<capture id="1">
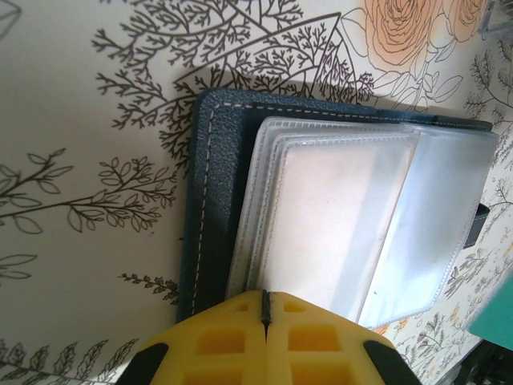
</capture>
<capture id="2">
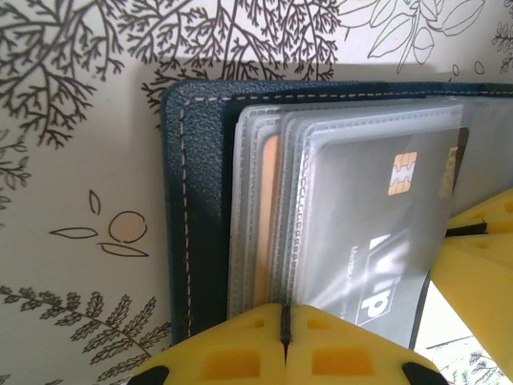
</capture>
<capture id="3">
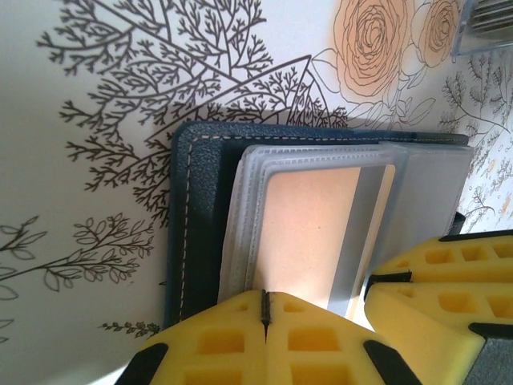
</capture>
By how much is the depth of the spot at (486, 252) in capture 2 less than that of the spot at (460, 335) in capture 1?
20.1 cm.
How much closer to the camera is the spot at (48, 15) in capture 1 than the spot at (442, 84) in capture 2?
5.9 cm.
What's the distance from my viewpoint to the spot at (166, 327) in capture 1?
8.8 cm.
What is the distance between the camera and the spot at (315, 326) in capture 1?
7.1 cm.
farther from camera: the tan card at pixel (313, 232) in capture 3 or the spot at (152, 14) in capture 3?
The tan card at pixel (313, 232) in capture 3.
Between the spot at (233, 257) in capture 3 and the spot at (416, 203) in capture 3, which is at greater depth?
The spot at (416, 203) in capture 3.
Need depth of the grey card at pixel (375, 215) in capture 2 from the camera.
9.6 cm.
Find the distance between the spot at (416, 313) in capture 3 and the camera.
10.0 cm.
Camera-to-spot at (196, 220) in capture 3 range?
7.6 cm.
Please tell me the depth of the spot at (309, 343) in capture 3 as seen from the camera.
7.2 cm.
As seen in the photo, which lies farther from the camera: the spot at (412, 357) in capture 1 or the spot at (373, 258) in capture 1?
The spot at (412, 357) in capture 1.
